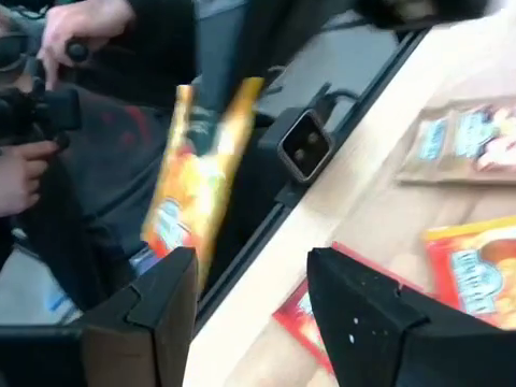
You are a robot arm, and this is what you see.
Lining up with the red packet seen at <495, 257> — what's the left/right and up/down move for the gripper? 4.9 in right and 1.3 in down.
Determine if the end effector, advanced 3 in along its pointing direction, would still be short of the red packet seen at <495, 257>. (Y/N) N.
